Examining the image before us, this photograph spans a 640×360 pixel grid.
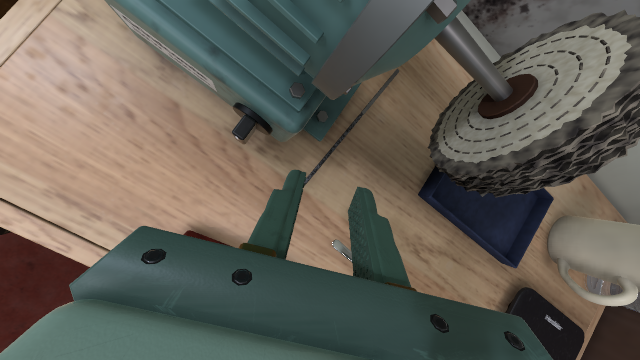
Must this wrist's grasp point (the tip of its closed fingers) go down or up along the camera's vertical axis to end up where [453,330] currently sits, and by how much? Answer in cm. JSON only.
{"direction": "down", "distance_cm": 3.0}

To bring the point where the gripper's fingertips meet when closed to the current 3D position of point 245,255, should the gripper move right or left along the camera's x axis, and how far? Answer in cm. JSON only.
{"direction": "left", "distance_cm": 2.5}

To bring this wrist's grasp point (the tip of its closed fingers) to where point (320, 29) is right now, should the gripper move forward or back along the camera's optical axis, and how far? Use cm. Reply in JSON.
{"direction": "back", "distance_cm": 7.1}

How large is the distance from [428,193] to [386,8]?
0.228 meters

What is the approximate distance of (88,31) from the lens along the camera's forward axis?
183mm

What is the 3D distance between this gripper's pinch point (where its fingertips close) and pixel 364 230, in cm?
4.7

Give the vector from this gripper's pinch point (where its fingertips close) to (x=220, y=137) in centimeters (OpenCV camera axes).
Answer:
(-9.6, -4.7, 6.2)

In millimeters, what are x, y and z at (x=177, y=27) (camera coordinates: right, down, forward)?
(-82, -88, 135)

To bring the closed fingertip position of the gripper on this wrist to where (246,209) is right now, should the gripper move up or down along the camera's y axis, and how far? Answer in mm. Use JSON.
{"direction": "down", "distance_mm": 20}

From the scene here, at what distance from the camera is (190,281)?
5.2 cm

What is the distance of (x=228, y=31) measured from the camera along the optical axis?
13.8cm

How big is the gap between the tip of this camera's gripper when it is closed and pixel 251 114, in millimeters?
78

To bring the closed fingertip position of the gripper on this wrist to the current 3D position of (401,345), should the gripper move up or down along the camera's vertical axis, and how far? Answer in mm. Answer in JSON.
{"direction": "down", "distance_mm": 28}

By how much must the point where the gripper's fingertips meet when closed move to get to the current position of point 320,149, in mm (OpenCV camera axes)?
(-5, -39, 89)

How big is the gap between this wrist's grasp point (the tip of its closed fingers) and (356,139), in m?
0.116

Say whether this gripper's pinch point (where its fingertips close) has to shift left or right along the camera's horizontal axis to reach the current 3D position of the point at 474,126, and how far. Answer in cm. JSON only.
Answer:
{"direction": "right", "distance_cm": 8.5}

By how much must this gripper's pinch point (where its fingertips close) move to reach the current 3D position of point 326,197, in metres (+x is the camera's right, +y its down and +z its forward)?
(0.002, 0.010, 0.093)

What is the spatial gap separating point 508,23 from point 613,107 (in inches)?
9.33

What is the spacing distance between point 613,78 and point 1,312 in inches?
57.47

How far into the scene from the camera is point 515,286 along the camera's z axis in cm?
33.2
